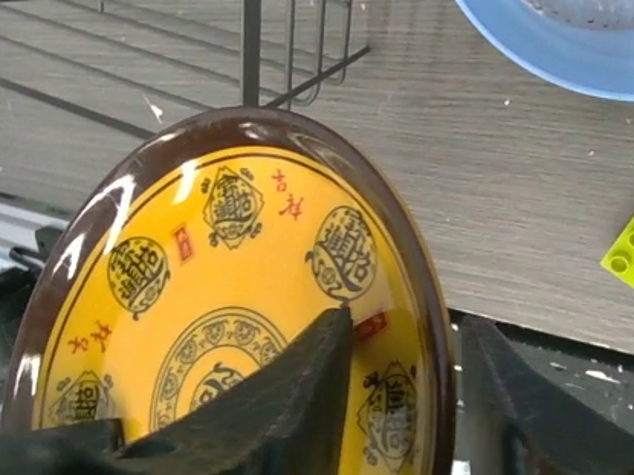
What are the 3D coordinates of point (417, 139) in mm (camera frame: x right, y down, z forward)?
(57, -54, 364)

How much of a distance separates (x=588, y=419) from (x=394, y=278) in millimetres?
61

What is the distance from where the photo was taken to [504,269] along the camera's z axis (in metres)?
0.36

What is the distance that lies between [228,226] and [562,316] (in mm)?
236

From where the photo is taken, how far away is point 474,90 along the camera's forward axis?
13.08 inches

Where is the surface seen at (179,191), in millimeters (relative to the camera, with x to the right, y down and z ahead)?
(-37, -12, 188)

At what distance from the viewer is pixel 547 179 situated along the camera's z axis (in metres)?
0.32

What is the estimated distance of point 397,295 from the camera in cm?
13.5

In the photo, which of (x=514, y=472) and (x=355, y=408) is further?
(x=355, y=408)

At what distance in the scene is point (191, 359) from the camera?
183 millimetres

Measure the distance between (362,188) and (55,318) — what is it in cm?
11.0

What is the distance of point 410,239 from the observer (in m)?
0.13

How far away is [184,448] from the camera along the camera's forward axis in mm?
74

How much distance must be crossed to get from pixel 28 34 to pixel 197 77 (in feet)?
0.60

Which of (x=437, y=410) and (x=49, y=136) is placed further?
(x=49, y=136)

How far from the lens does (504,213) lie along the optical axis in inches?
13.66

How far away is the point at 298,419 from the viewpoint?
85mm

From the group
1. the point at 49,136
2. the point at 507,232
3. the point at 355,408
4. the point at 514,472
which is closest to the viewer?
the point at 514,472

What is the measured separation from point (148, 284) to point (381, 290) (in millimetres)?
80

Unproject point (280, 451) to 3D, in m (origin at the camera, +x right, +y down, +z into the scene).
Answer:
(-0.004, 0.023, 0.072)

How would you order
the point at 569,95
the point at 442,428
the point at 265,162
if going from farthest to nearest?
1. the point at 569,95
2. the point at 265,162
3. the point at 442,428

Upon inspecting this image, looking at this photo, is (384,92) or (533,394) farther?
(384,92)

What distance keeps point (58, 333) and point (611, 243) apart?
0.25m
